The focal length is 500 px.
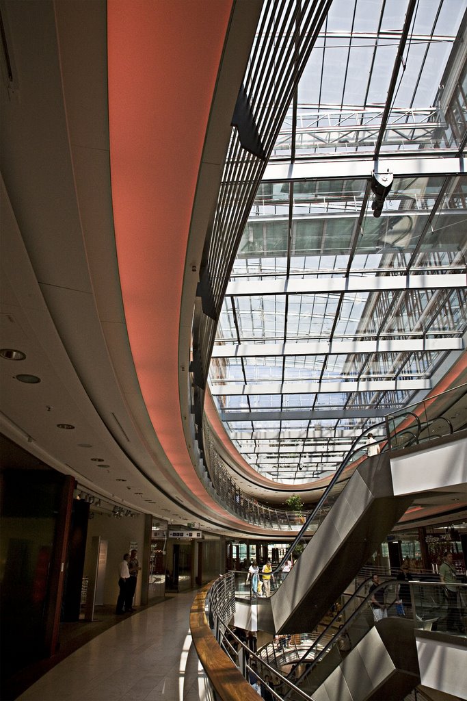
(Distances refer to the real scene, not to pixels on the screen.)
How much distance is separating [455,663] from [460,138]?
27.7 ft

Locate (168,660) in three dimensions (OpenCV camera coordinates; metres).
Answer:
(-0.98, 4.69, 7.50)

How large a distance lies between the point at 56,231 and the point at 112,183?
45cm

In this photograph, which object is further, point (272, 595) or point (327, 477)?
point (327, 477)

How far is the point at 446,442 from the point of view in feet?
24.0

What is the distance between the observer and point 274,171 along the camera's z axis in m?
8.32

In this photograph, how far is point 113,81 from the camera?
217cm

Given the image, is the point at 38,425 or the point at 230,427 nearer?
the point at 38,425

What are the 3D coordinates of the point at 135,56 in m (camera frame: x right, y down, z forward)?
(-0.41, -1.22, 2.05)

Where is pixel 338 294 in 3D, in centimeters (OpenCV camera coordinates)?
(263, -141, 1239)

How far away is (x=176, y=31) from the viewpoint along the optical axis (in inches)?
76.4

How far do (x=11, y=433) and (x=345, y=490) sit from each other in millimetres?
5883

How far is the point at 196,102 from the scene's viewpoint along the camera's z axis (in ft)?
7.36

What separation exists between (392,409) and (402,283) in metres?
9.98

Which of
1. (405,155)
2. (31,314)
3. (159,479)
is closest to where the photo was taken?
(31,314)

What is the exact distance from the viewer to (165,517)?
20.4m

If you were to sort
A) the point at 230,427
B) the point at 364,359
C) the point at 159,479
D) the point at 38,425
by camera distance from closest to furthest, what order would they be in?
1. the point at 38,425
2. the point at 159,479
3. the point at 364,359
4. the point at 230,427

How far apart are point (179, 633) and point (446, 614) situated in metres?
5.20

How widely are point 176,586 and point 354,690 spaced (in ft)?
54.3

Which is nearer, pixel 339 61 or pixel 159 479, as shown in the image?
pixel 339 61

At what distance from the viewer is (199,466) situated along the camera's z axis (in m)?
11.0

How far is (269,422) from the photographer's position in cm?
2252

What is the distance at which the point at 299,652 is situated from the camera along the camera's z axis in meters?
23.7
